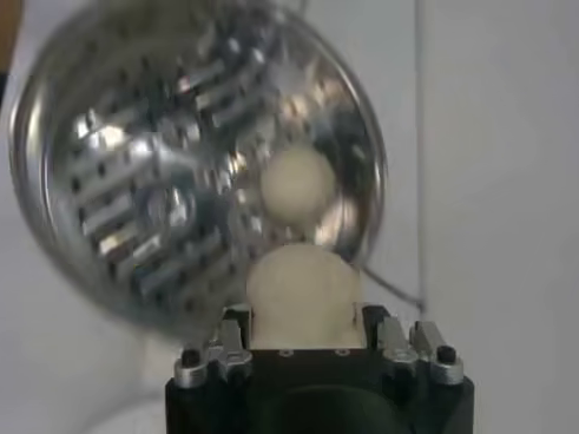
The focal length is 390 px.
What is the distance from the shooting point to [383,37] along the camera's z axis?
668mm

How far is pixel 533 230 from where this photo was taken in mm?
681

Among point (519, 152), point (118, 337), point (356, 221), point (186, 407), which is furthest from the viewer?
point (519, 152)

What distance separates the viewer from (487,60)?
723mm

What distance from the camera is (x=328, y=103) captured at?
379mm

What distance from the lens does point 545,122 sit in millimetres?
741

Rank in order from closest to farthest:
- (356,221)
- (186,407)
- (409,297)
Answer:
1. (186,407)
2. (356,221)
3. (409,297)

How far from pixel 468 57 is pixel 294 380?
729mm

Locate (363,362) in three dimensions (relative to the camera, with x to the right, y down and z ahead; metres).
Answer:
(0.030, 0.058, 0.154)

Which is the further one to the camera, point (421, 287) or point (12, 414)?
point (421, 287)

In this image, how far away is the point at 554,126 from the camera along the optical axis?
2.447ft

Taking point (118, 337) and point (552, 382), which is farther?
point (552, 382)

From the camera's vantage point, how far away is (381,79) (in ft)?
2.124

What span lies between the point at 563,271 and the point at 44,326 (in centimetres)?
79.7

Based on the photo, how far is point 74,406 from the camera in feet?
1.370

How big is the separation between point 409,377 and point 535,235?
2.166 ft

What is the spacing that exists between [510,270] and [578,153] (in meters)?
0.304

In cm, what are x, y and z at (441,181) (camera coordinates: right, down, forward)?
(25.1, -5.9, 64.2)

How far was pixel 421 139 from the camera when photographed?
64.6 cm

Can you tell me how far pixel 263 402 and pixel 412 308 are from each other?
490mm

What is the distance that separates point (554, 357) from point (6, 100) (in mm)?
888

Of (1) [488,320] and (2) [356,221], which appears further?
(1) [488,320]

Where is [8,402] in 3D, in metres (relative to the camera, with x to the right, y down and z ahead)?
(-0.296, 0.196, 0.400)
